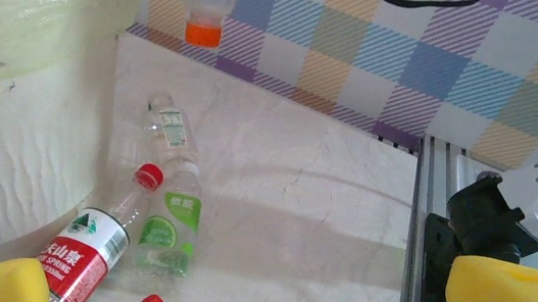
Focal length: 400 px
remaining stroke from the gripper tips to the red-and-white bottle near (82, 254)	215 mm
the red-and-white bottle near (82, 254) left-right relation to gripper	left
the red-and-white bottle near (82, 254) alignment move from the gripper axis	left: 151 mm, down: 197 mm
